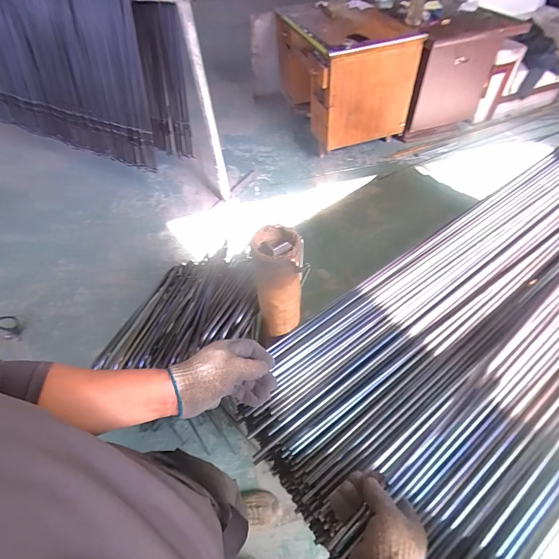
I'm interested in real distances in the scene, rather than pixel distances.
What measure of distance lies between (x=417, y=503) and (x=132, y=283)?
184.1 cm

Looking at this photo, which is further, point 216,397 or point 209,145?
point 209,145

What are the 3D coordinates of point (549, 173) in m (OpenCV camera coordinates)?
(0.833, -0.326, 0.990)

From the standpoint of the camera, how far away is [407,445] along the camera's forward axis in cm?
56.2

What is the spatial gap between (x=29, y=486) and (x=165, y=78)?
2.217 metres

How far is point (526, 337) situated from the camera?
2.208 ft

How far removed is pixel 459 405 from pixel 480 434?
5.5 cm

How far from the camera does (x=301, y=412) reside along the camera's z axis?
1.981 ft

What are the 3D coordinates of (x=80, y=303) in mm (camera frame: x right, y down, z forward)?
(-1141, 140, 1842)

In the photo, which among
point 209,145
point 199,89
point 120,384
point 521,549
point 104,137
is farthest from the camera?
point 104,137

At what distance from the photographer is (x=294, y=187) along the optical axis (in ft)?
7.641

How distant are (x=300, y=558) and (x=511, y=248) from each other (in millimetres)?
1173

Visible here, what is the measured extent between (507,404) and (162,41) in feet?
7.050

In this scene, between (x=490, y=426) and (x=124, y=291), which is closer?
(x=490, y=426)

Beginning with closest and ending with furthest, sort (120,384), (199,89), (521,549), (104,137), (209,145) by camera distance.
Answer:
1. (120,384)
2. (521,549)
3. (199,89)
4. (209,145)
5. (104,137)

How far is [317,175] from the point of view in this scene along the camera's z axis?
2.360 metres

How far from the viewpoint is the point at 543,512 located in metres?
0.487

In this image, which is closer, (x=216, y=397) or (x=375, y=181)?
(x=216, y=397)

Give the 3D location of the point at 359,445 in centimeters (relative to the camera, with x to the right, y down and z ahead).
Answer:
(14.1, 29.0, 56.1)

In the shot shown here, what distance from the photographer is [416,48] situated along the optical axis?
2036 millimetres

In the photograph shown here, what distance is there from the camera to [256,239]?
1.862ft

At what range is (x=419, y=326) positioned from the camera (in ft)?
2.295

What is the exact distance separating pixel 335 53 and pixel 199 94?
859 mm
